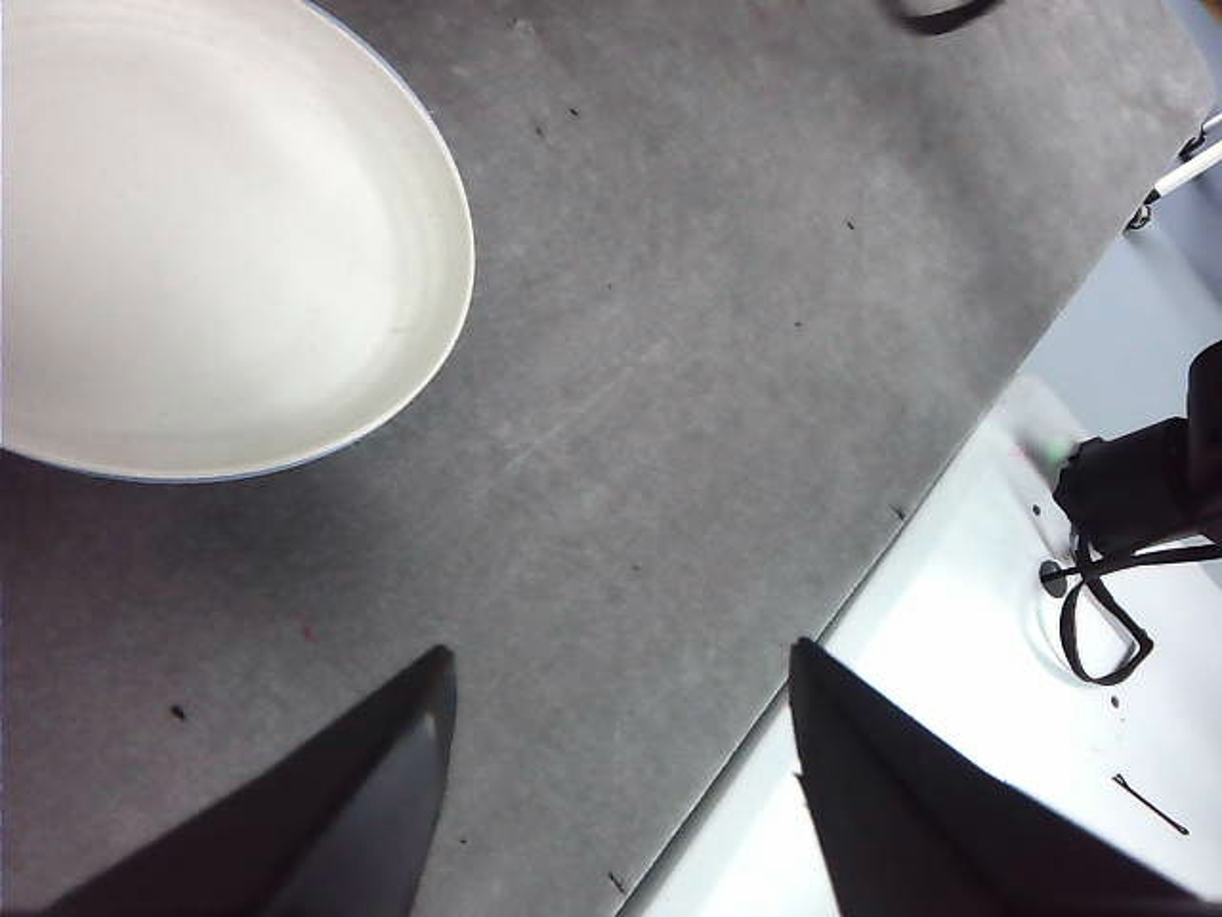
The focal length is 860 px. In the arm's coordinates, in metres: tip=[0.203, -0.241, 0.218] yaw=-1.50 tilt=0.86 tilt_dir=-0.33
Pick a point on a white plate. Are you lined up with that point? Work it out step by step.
White plate: at (189, 230)
Spot straight below the gripper: (386, 772)
Gap right in the picture ≈ -0.090 m
Gap up in the picture ≈ 0.175 m
Picture right, in the arm's axes = (cos(yaw), sin(yaw)) = (cos(-1.50), sin(-1.50)) = (0.071, -0.997)
Picture up, in the arm's axes = (-sin(yaw), cos(yaw)) = (0.997, 0.071)
Move = gap right * picture right + gap up * picture up = -0.090 * (0.071, -0.997) + 0.175 * (0.997, 0.071) = (0.168, 0.102) m
Goal = tip + move = (0.203, -0.241) + (0.168, 0.102) = (0.371, -0.139) m
Distance to move = sqrt(0.168^2 + 0.102^2) = 0.197 m
Lined up (within 0.02 m)? 0.197 >= 0.02, so no
